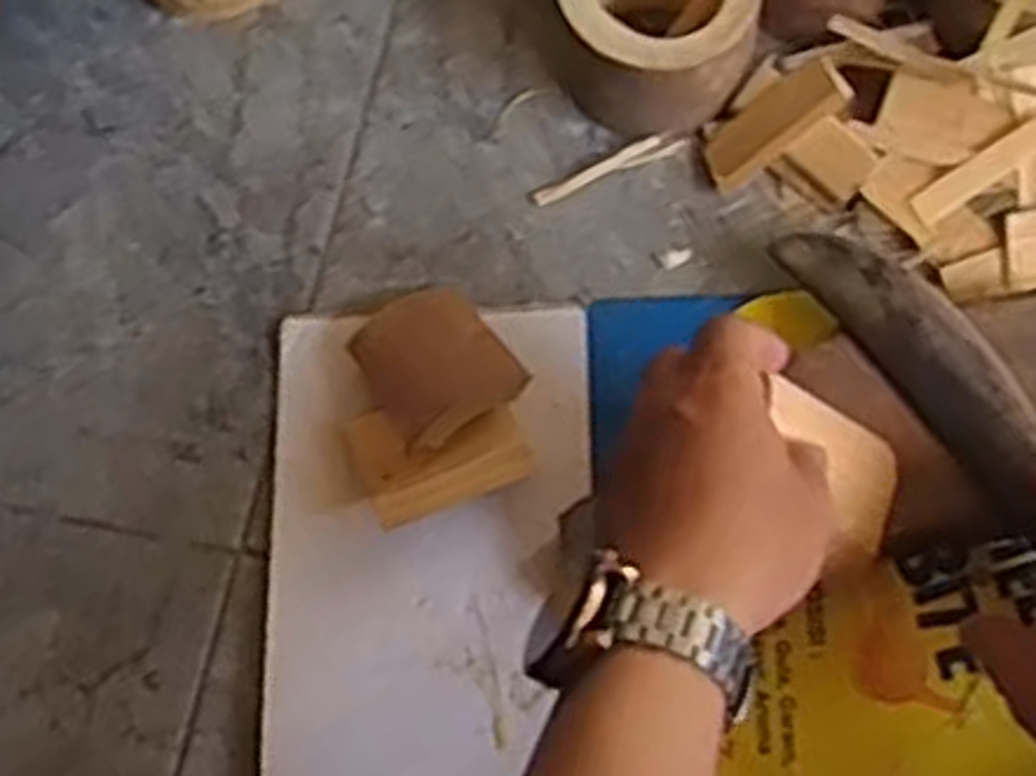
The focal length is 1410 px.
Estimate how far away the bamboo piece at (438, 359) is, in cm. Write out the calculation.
Edges: (382, 304), (476, 420)
Actual span ~ 6.7 cm
Span in pixels = sqrt((476 - 382)**2 + (420 - 304)**2) = 149 px
Distance from the camera = focal length * actual span / span in pixels = 1410 * 6.7 / 149 = 63.4 cm
